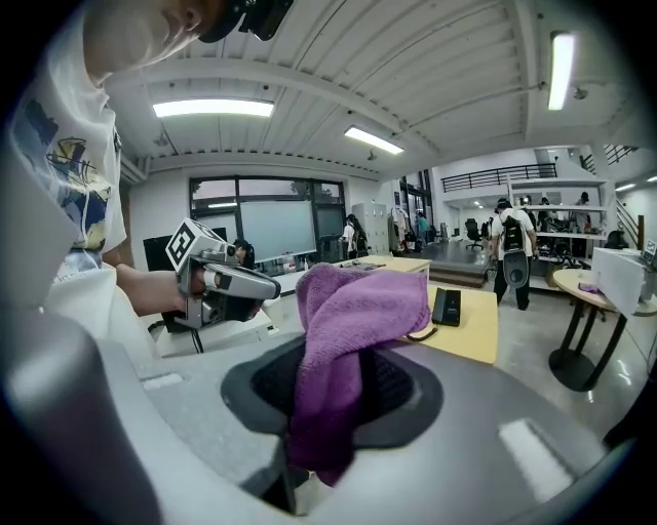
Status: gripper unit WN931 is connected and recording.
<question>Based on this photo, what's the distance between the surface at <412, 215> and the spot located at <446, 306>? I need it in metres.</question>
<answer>6.24 meters</answer>
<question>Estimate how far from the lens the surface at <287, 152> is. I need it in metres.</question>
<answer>2.66 meters</answer>
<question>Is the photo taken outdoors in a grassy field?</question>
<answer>No, it is taken indoors.</answer>
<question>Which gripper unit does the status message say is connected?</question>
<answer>WN931</answer>
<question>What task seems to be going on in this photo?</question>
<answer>A cloth is being handled with hand-held grippers.</answer>
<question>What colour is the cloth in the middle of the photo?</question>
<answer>Purple</answer>
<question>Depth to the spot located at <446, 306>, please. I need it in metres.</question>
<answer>0.59 meters</answer>
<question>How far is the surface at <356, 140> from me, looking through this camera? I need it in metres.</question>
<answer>2.48 meters</answer>
